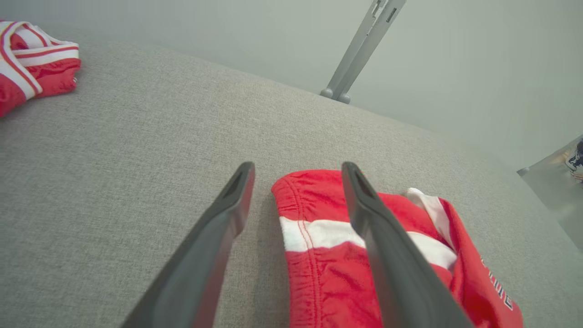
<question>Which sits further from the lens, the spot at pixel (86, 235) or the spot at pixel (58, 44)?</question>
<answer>spot at pixel (58, 44)</answer>
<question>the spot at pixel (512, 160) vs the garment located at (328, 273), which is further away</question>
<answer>spot at pixel (512, 160)</answer>
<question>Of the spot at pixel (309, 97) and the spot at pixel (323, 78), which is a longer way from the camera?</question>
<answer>spot at pixel (323, 78)</answer>
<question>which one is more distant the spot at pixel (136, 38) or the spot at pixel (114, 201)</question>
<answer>spot at pixel (136, 38)</answer>
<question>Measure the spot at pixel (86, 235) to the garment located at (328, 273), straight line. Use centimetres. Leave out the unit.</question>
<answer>16.5</answer>
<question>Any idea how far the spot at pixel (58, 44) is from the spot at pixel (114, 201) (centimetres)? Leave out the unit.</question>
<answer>20.9</answer>
